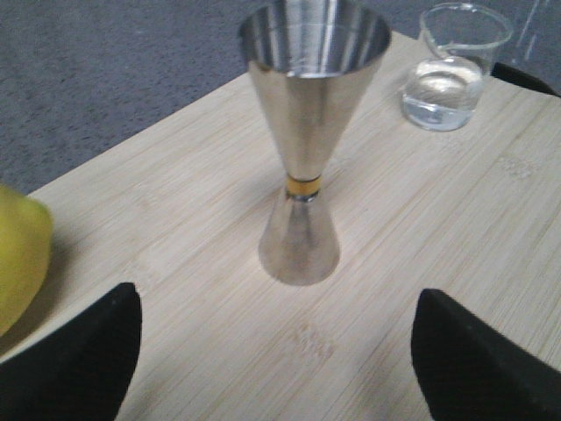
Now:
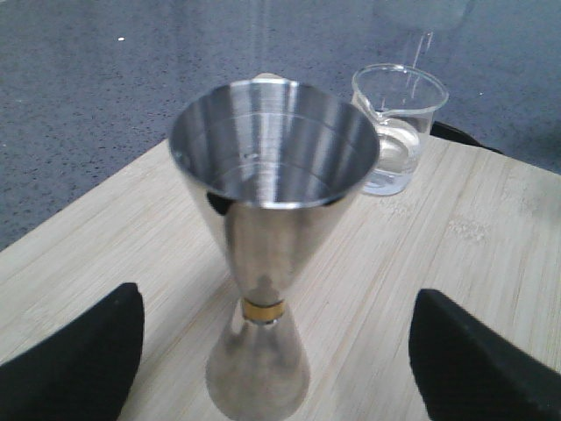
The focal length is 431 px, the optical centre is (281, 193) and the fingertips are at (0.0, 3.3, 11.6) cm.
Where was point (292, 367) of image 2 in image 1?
[322, 240]
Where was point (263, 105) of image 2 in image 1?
[309, 17]
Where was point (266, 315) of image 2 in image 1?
[303, 190]
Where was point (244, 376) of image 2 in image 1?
[283, 242]
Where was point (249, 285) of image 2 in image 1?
[290, 159]
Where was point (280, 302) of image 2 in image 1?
[314, 179]
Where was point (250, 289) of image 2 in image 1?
[290, 164]
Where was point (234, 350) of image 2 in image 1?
[278, 221]
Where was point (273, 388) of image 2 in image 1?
[305, 254]
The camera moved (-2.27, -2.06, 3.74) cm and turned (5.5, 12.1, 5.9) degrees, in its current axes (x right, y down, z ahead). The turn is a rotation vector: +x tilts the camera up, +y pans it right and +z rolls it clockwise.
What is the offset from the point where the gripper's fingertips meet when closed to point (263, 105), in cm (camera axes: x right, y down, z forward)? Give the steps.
Same point in image 1: (309, 17)
Lens distortion: small
Corrected for the turn = (309, 17) rotated by (-5.5, -12.1, -5.9) degrees = (202, 65)
Shift in x = 202 − 263 = -61 px
Pixels from centre = 202 − 281 = -79 px
Depth = (focal length × move right − pixels from centre × move ahead) ÷ shift = (431 × (-2.27) − (-79) × 3.74) ÷ (-61) = (-978.37 − (-295.46)) ÷ (-61) = -682.91 ÷ (-61) = 11.2 cm
Right of the camera = (x − centre x) × depth ÷ focal length = (263 − 281) × 11.2 ÷ 431 = -0.5 cm
Down from the camera = (y − centre y) × depth ÷ focal length = (105 − 193) × 11.2 ÷ 431 = -2.3 cm
From the fingertips = (right, down, depth) − fingertips = (-0.5, -2.3, 11.2) − (0.0, 3.3, 11.6) = (-0.5, -5.6, -0.4) cm
If I closed now, would that point be between the fingertips? no
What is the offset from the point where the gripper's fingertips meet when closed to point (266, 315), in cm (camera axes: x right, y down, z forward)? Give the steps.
Same point in image 1: (303, 190)
Lens distortion: small
Corrected for the turn = (303, 190) rotated by (-5.5, -12.1, -5.9) degrees = (213, 234)
Shift in y = 234 − 315 = -81 px
Pixels from centre = 234 − 193 = 41 px
Depth = (focal length × move down − pixels from centre × move ahead) ÷ shift = (431 × (-2.06) − 41 × 3.74) ÷ (-81) = (-887.86 − 153.34) ÷ (-81) = -1041.2 ÷ (-81) = 12.9 cm
Right of the camera = (x − centre x) × depth ÷ focal length = (266 − 281) × 12.9 ÷ 431 = -0.4 cm
Down from the camera = (y − centre y) × depth ÷ focal length = (315 − 193) × 12.9 ÷ 431 = 3.7 cm
From the fingertips = (right, down, depth) − fingertips = (-0.4, 3.7, 12.9) − (0.0, 3.3, 11.6) = (-0.4, 0.4, 1.3) cm
If I closed now, would that point be between the fingertips? maybe
